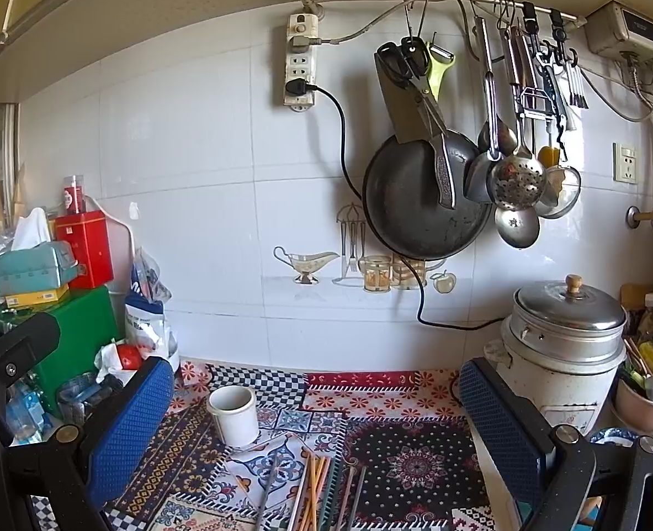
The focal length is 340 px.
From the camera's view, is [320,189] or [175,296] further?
[175,296]

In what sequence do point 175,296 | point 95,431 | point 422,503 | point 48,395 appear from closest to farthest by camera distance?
1. point 95,431
2. point 422,503
3. point 48,395
4. point 175,296

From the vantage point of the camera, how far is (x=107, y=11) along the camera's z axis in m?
0.41

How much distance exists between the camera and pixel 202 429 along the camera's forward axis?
0.60 m

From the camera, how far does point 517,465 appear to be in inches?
2.79

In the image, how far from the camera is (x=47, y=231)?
0.60 metres

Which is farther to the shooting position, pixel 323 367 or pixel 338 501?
pixel 323 367

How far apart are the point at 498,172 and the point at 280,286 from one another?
19.03 inches

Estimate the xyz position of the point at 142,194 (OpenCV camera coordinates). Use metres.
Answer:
(-0.432, -0.167, 0.709)

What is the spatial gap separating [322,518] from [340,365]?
0.37 m

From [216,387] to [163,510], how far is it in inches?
14.54

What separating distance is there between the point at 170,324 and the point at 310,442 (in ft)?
1.50

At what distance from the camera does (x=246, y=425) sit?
1.827 feet

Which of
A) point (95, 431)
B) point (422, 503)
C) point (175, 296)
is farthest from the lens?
point (175, 296)

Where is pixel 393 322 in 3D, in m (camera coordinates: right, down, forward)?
(0.140, 0.119, 0.699)

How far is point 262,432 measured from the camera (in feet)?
1.98

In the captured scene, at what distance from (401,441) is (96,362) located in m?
0.70

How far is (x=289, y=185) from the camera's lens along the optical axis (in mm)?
657

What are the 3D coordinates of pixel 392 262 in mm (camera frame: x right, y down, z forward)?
(130, -5, 668)

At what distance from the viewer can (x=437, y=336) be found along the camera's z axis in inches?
27.29

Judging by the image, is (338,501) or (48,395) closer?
(338,501)

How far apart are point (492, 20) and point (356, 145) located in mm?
382

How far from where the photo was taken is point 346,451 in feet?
1.82
